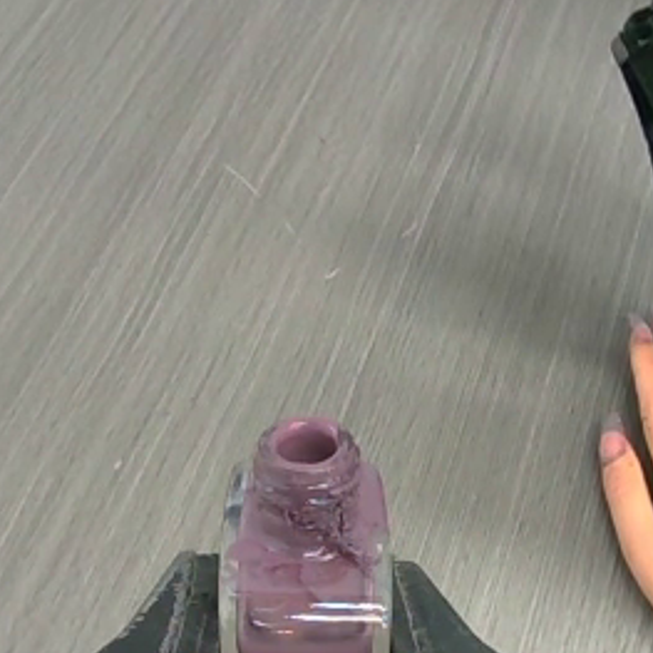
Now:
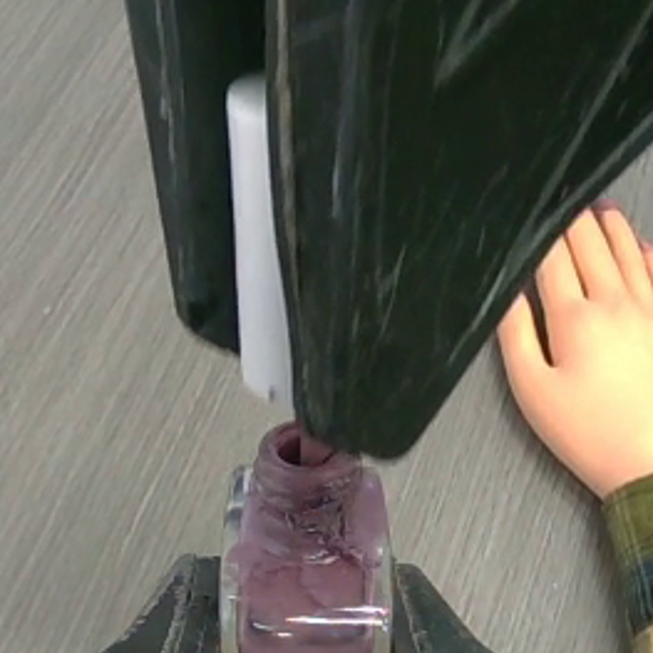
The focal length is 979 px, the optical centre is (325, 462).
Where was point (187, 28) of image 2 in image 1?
moved
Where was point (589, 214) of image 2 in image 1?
out of view
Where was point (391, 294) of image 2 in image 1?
moved
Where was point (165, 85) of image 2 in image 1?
moved
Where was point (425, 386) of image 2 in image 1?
moved
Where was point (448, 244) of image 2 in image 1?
moved
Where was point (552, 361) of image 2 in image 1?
out of view
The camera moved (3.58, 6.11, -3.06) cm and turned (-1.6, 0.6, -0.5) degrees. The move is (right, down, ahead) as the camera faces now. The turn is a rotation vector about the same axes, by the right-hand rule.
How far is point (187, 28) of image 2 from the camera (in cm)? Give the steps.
Same point in image 1: it moved, so can't triangulate
Depth ≈ 8.3 cm
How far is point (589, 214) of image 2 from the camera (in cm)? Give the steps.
Same point in image 1: out of view, so can't triangulate
Depth ≈ 46.1 cm
